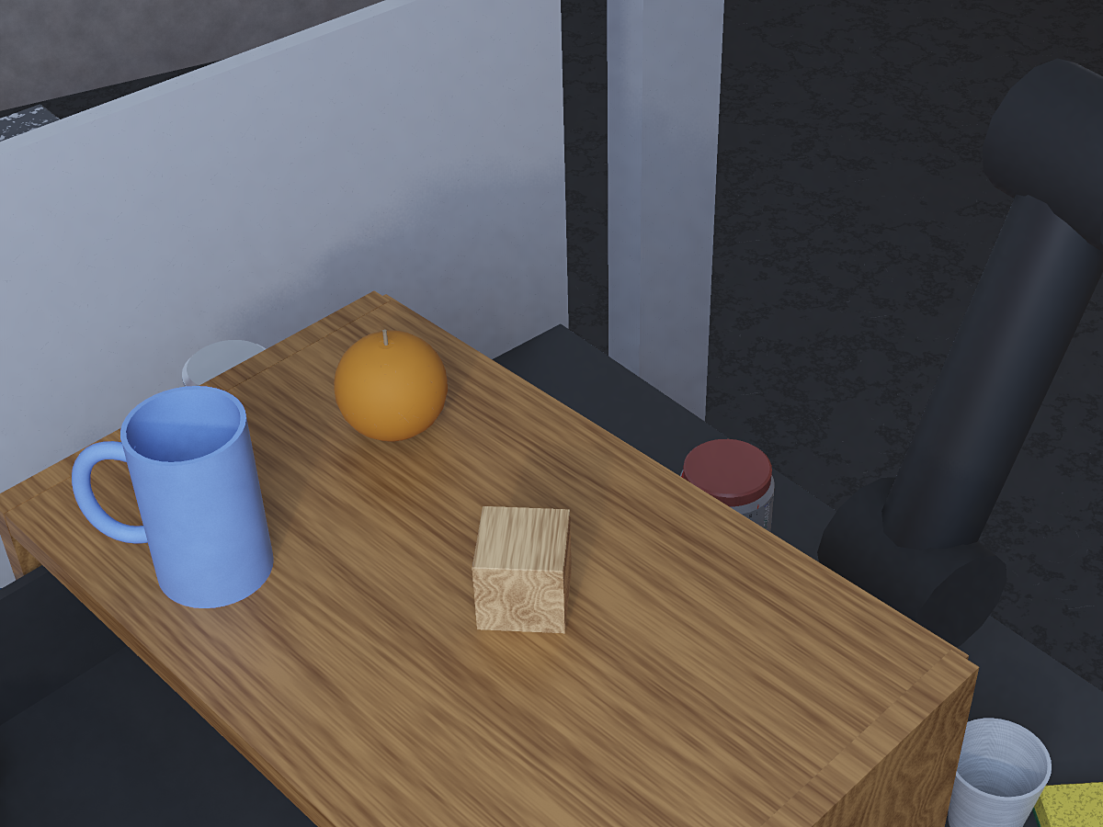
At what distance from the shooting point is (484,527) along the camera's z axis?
0.860m

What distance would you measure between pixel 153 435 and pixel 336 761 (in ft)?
0.689

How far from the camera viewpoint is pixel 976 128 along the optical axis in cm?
391.0

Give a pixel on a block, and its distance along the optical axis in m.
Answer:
(522, 569), 0.835 m

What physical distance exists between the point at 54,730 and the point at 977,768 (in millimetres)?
721

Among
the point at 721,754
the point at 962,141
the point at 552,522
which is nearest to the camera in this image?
the point at 721,754

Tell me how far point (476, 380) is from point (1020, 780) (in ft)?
1.883

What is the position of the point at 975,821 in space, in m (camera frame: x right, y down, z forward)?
(0.329, 0.317, 1.232)

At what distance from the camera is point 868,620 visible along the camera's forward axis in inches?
34.08

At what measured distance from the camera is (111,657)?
1042mm

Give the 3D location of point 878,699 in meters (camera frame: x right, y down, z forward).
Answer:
(0.169, 0.148, 0.823)

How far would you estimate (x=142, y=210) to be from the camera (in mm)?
1371

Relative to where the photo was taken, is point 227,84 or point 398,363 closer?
point 398,363

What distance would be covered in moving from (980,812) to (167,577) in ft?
2.218

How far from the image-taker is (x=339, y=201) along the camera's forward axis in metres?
1.512

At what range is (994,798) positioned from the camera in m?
1.199

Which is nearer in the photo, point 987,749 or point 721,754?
point 721,754

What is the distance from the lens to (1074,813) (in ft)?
4.094
